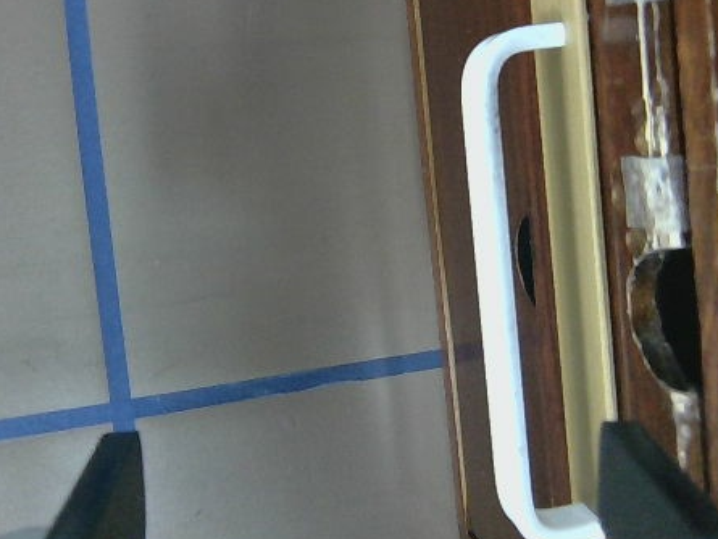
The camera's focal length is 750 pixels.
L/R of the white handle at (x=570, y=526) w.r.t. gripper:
Right.
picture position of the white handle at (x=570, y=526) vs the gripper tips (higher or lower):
Lower.
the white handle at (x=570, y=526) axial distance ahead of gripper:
3.0 inches.
